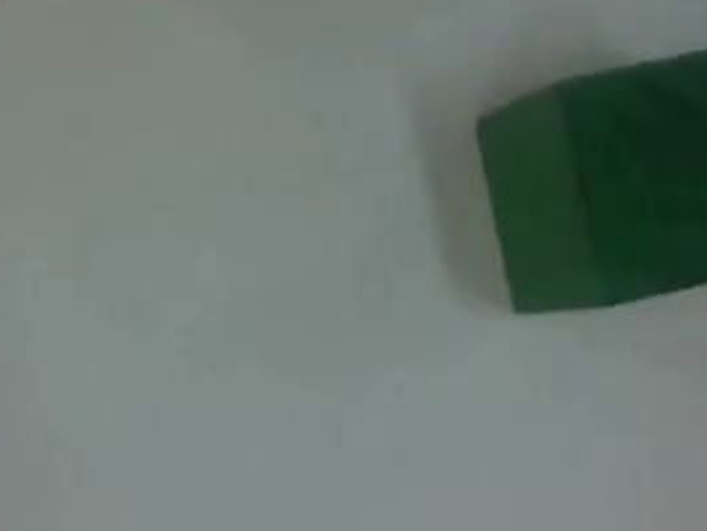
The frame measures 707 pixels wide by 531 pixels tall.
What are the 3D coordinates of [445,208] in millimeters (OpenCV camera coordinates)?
(22, -13, 385)

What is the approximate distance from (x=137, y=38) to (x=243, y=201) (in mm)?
45

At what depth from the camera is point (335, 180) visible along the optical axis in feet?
1.242

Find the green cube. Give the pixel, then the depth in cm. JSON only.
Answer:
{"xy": [639, 174], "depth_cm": 34.6}

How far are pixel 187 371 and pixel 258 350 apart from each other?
0.057ft

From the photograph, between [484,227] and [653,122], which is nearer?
[653,122]

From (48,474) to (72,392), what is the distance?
1.9cm

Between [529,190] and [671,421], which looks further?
[671,421]

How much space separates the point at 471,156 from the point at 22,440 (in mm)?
125

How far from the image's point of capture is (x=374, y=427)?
1.234ft

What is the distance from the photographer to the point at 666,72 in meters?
0.351

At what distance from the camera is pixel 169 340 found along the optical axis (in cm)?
36.5

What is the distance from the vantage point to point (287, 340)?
372 millimetres

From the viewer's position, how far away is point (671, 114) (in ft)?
1.147

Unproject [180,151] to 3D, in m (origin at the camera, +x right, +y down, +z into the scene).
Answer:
(-0.040, -0.026, 0.369)

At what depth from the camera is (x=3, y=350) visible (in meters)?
0.354

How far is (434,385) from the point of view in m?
0.381
